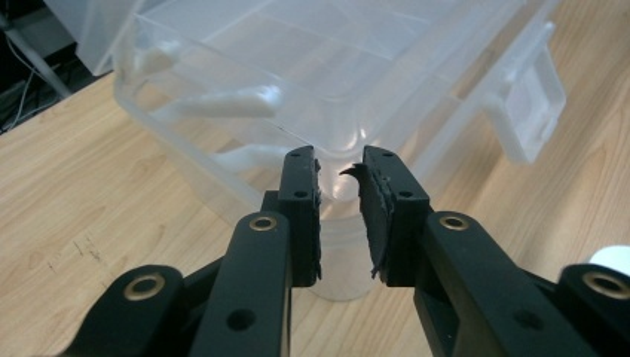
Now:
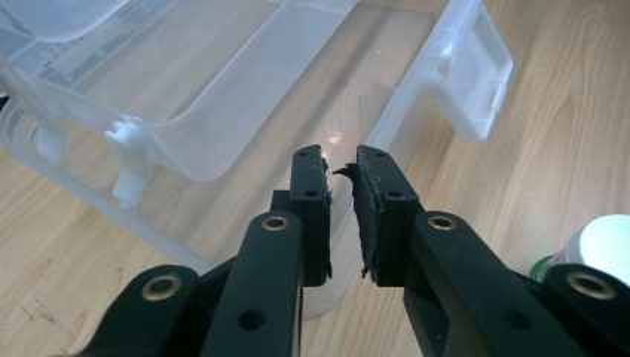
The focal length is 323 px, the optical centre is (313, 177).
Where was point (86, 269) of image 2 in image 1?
[133, 221]
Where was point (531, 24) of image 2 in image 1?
[576, 73]
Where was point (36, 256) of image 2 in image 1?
[92, 202]
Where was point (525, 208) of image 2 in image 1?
[543, 238]
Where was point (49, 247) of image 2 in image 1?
[104, 197]
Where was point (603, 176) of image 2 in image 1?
[627, 222]
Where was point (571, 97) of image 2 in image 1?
[605, 145]
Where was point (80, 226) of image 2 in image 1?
[133, 184]
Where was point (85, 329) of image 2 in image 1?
[125, 271]
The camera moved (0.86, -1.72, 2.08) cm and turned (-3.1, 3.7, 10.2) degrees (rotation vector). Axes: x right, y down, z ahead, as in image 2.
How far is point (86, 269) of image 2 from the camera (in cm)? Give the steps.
Same point in image 1: (133, 221)
Lens distortion: small
Corrected for the turn = (133, 221) rotated by (3.1, -3.7, -10.2) degrees = (116, 239)
Disparity in x = 116 − 86 = 30 px
Pixels from centre = 116 − 313 = -197 px
Depth = (focal length × move right − pixels from centre × move ahead) / disparity = (323 × 0.86 − (-197) × 2.08) / 30 = (277.78 − (-409.76)) / 30 = 687.54 / 30 = 22.9 cm
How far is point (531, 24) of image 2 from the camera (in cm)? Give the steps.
Same point in image 1: (576, 73)
Lens distortion: small
Corrected for the turn = (576, 73) rotated by (3.1, -3.7, -10.2) degrees = (525, 16)
Disparity in y = 16 − 24 = -8 px, too small to triangulate
Depth by eye ≈ 28.9 cm
